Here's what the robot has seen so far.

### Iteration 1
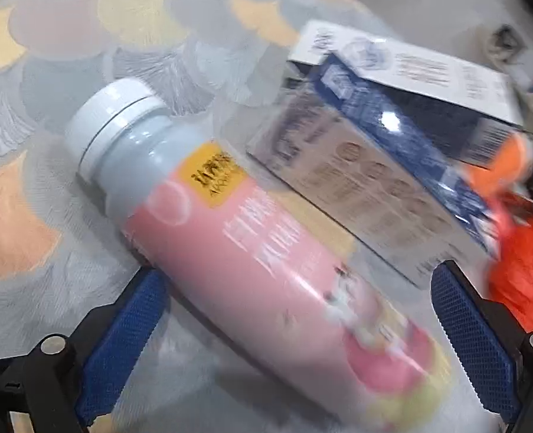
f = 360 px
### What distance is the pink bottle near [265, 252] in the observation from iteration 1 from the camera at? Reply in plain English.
Depth: 10.9 centimeters.


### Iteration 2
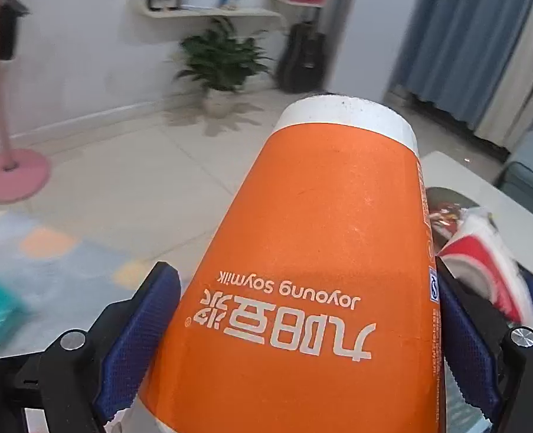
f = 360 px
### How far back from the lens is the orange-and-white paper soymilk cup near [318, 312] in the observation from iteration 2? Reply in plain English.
8.0 centimeters, roughly.

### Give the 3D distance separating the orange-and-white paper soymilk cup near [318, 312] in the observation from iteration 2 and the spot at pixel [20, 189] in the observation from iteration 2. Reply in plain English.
Best guess: 152.6 centimeters.

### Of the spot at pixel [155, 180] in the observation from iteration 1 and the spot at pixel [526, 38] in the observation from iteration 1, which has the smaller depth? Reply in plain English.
The spot at pixel [155, 180] in the observation from iteration 1 is the nearer one.

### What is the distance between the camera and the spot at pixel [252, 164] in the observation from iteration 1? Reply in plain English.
I'd estimate 17.5 centimeters.

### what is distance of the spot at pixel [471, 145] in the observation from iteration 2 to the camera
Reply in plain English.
245.5 centimeters or so.

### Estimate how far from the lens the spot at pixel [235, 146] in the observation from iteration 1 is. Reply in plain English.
It's about 17.5 centimeters away.

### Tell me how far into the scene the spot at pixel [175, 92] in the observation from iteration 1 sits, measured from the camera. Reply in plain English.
I'd estimate 16.9 centimeters.

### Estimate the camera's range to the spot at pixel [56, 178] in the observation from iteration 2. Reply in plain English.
That's 136.0 centimeters.

